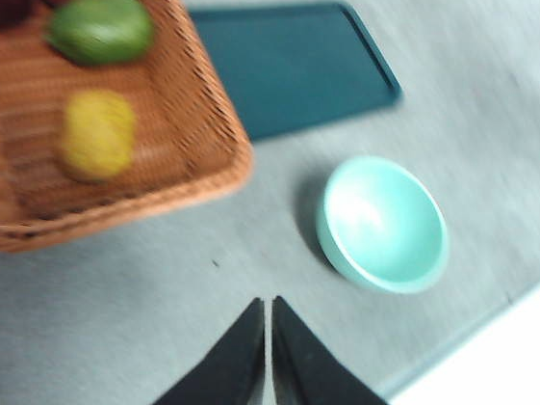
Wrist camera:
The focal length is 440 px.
To separate the golden fruit from the gripper, is it good advice to move the golden fruit toward the camera image's left? Return JSON.
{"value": "yes"}
If this photo were flipped horizontally, would the golden fruit appear on the left or right side of the gripper? Return JSON.
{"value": "right"}
To slide the green fruit at <101, 27> to the horizontal centre of the photo, which way should it move, left or right? Return JSON.
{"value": "right"}
